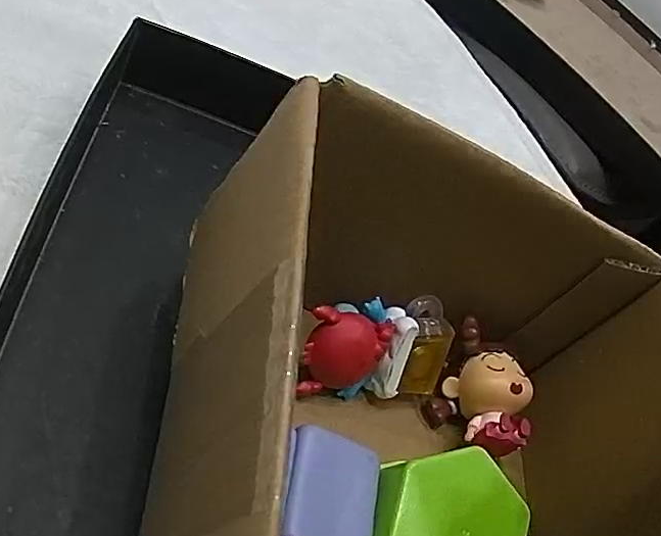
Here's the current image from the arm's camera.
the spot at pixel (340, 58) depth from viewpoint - 42.2 cm.
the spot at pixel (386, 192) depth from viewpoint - 23.7 cm.
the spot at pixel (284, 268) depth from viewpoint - 16.0 cm.
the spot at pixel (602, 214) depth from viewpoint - 56.6 cm.
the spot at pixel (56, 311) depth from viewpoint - 23.6 cm.
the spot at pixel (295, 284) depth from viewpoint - 15.3 cm.
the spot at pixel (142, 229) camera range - 27.4 cm.
